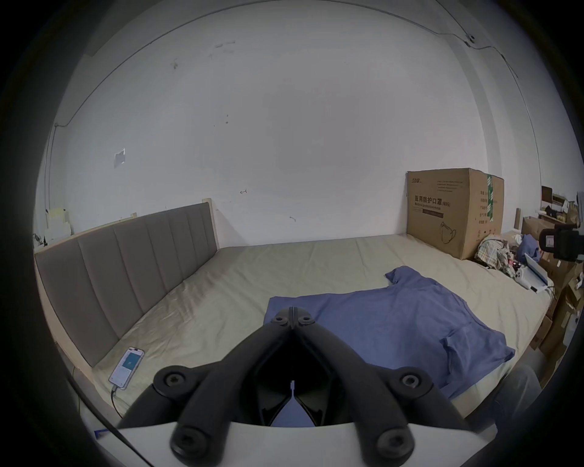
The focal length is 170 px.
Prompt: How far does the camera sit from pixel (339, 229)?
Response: 124.4 cm.

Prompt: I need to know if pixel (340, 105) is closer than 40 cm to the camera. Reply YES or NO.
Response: NO.

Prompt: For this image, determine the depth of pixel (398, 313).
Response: 42.5 cm.

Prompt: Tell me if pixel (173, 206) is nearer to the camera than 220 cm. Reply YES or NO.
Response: YES.

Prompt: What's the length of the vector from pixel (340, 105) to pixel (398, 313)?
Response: 131.7 cm.

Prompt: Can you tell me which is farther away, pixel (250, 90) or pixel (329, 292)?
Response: Pixel (250, 90).

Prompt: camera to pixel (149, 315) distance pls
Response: 44.8 cm.

